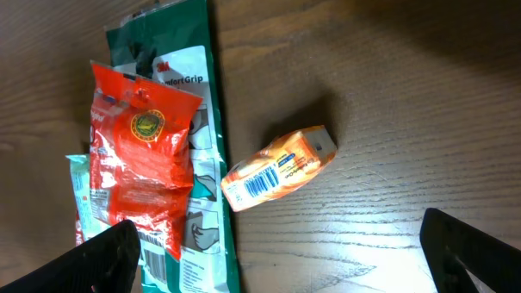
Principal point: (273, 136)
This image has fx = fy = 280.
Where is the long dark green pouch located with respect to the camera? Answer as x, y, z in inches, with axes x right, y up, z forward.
(-4.1, 3.5, 10.0)
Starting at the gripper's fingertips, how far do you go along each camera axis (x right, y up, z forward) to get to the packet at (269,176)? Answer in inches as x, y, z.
(-0.1, 0.4, 3.2)
